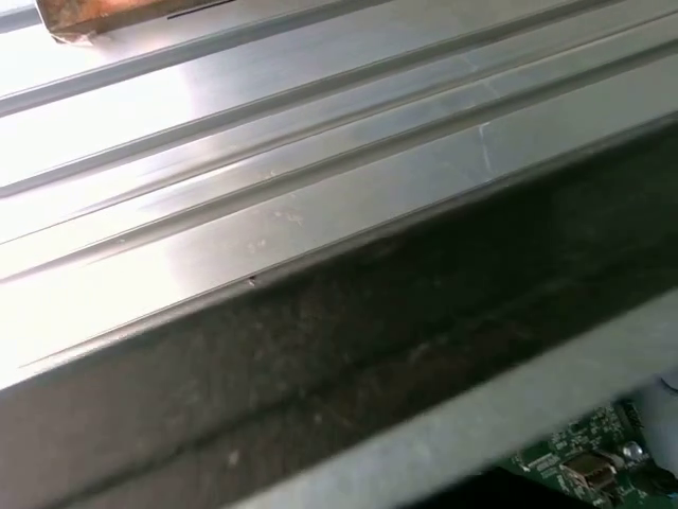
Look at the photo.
Q1. Find which of the spot at pixel (620, 40) and the spot at pixel (191, 87) lies farther from the camera.
A1. the spot at pixel (620, 40)

Q2. Do you think the spot at pixel (538, 105) or the spot at pixel (153, 263) is closer to the camera?
A2. the spot at pixel (153, 263)

Q3. Taking depth into account, what's the distance between the spot at pixel (354, 143) and the spot at pixel (211, 285)? I need it in cm.
A3. 10.1 centimetres

Q4. need distance the spot at pixel (611, 460) to the spot at pixel (620, 40)
I need it in cm.
A4. 22.8 centimetres

